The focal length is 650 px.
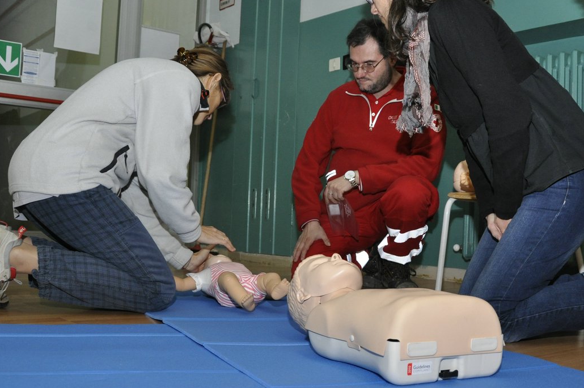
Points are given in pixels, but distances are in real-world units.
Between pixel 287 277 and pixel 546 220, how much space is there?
2237mm

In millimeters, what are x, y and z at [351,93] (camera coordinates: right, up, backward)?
(294, 492, -3159)

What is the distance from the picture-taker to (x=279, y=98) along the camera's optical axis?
491cm

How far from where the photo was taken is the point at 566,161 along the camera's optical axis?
167 cm

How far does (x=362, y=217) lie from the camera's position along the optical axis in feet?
9.49

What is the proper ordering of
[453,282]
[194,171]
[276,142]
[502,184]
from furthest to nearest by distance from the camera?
[194,171], [276,142], [453,282], [502,184]

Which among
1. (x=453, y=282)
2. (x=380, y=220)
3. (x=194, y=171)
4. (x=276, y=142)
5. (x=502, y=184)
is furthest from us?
(x=194, y=171)

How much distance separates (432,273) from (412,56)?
6.73 ft

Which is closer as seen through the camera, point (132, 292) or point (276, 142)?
point (132, 292)

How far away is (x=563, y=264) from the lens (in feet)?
6.05

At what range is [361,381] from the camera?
135 centimetres

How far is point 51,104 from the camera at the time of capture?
5207mm

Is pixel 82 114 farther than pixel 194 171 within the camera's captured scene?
No

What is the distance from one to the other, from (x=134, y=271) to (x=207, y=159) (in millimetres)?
3613

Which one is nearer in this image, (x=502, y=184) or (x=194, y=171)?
(x=502, y=184)

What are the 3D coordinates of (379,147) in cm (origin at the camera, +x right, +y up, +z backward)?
(41, 22, -300)

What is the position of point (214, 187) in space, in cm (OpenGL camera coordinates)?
(-67, 6, -571)

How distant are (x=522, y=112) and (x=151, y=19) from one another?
4.66m

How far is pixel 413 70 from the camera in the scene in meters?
1.87

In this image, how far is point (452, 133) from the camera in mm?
3494

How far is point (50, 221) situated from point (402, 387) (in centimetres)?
141

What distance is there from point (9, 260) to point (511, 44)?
171 cm

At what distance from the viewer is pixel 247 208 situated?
17.0 ft
